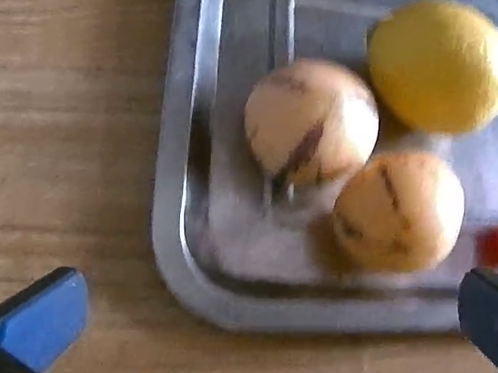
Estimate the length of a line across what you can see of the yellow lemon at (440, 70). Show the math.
Real size ≈ 5.5 cm
Endpoints: (440, 0), (440, 132)
Size in the image = 132 − 0 = 132 px
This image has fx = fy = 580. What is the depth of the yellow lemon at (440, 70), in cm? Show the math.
Depth = focal length × real size / size in the image = 580 × 5.5 / 132 = 24.2 cm
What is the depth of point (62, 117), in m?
0.228
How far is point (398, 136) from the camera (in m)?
0.258
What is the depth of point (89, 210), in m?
0.215
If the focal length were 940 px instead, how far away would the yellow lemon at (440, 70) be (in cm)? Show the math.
Depth = focal length × real size / size in the image = 940 × 5.5 / 132 = 39.2 cm
